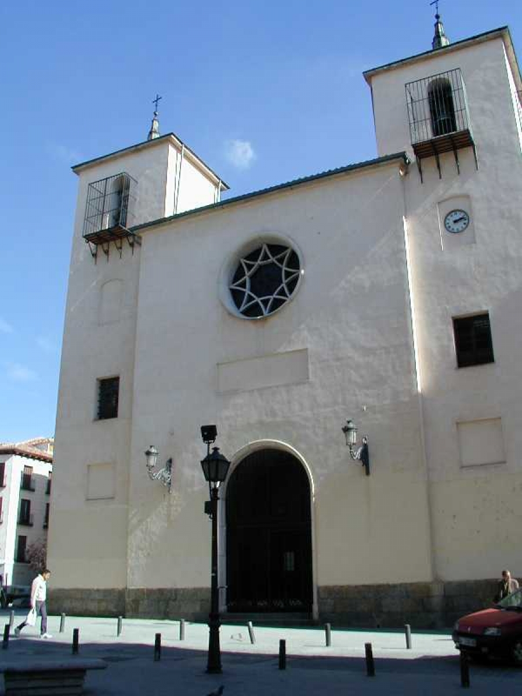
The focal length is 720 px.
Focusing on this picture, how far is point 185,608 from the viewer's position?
752 inches

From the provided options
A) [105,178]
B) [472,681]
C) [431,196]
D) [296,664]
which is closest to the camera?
[472,681]

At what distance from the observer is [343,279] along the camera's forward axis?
64.7 ft

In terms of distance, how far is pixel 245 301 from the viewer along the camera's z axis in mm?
21469

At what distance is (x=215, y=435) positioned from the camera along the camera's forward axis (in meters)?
12.2

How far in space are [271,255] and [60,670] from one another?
15459mm

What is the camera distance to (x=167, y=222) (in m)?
23.2

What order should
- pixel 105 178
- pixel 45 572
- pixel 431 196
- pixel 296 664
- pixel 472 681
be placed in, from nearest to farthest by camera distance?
pixel 472 681 < pixel 296 664 < pixel 45 572 < pixel 431 196 < pixel 105 178

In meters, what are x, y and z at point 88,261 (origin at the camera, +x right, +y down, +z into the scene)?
(-6.05, -3.02, 25.08)

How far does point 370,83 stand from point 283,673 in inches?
719

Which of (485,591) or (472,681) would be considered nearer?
(472,681)

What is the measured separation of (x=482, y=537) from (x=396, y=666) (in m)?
6.71

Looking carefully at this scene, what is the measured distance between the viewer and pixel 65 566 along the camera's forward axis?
21.8 m

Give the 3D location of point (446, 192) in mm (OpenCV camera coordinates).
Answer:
(5059, -4236, 19531)

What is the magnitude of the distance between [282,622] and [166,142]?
16605 mm

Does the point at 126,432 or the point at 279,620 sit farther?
the point at 126,432

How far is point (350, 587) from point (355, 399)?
463 cm

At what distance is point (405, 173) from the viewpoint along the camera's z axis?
20141 millimetres

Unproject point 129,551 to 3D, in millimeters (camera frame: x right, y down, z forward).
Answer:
(-3747, 5798, 20406)

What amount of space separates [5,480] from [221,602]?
104ft

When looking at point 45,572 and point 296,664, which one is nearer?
point 296,664

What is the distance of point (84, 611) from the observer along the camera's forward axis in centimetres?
2092

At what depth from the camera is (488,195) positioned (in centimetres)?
1912
